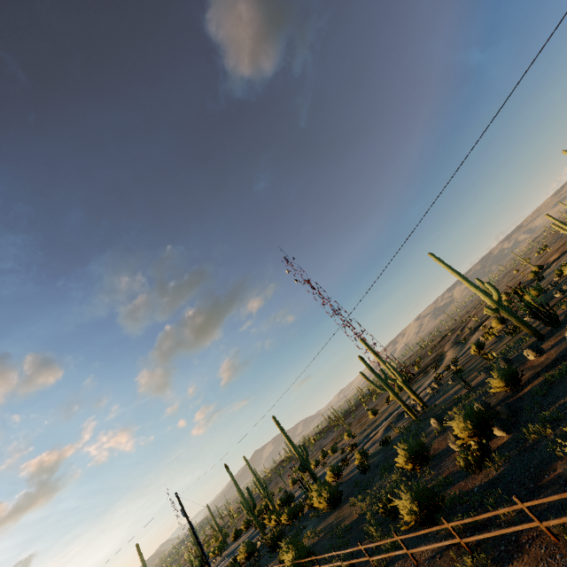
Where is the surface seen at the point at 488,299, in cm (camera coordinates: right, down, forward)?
(1690, 128, 2336)

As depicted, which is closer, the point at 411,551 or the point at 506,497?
the point at 506,497

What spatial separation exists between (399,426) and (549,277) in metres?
46.6

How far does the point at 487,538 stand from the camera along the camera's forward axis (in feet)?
27.1

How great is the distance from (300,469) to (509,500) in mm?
25757

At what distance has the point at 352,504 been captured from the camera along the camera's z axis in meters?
20.4

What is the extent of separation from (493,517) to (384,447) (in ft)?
73.6

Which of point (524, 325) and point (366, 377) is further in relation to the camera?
point (366, 377)

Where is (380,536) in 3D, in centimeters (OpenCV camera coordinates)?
(463, 1207, 1353)

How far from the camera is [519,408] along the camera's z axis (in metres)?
14.1

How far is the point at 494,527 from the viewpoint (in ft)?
27.7

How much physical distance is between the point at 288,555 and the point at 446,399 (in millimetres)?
19826

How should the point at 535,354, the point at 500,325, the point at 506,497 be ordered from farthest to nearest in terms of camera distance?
the point at 500,325, the point at 535,354, the point at 506,497

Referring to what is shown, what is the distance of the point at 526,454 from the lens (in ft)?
34.5

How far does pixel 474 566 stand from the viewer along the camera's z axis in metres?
7.61

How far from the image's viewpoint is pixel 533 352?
68.8ft

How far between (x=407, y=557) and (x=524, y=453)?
5863mm

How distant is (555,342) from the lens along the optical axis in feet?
63.6

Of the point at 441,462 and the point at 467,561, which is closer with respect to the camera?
the point at 467,561

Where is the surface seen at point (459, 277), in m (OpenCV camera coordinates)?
(15.28, -0.50, 24.64)

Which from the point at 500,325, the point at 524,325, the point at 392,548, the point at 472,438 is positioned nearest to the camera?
the point at 392,548

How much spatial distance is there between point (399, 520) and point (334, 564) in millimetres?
3704

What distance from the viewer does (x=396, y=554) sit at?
10.2 m
